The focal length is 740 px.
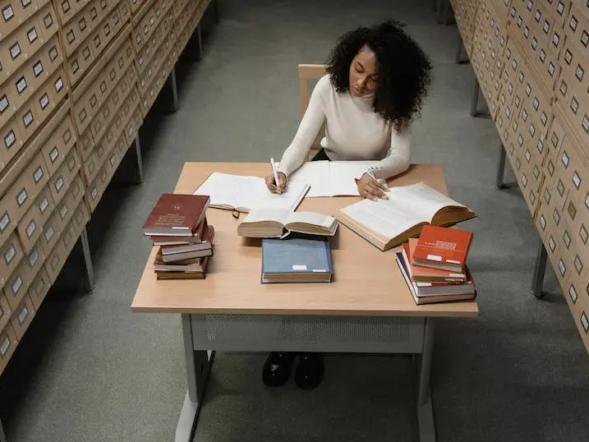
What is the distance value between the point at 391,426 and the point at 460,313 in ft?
2.26

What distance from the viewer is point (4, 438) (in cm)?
247

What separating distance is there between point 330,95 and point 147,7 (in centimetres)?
184

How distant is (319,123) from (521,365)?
1233 millimetres

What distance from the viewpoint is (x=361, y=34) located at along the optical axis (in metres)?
2.89

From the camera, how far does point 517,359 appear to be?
9.48 ft

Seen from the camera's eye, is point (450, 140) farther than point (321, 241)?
Yes

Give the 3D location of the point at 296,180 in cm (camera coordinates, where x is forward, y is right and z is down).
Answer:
(272, 1, -15)

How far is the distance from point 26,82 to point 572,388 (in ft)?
7.39

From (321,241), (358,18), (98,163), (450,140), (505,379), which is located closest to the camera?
(321,241)

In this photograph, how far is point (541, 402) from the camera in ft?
8.80

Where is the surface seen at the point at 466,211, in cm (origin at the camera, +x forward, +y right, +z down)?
(245, 57, -3)

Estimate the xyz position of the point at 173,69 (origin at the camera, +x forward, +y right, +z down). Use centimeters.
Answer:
(513, -83, -104)

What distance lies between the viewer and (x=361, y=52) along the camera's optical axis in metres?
2.82

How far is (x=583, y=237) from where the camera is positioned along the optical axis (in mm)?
2300

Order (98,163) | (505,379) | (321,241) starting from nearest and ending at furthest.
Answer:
(321,241) < (505,379) < (98,163)

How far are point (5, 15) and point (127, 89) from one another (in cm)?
150

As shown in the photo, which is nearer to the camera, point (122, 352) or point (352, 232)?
point (352, 232)

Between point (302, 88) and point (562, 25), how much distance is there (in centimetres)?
109

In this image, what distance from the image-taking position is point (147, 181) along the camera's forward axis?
4.23 meters

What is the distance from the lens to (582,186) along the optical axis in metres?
2.32

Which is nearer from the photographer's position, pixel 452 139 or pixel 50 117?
pixel 50 117

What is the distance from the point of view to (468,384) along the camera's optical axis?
9.10ft
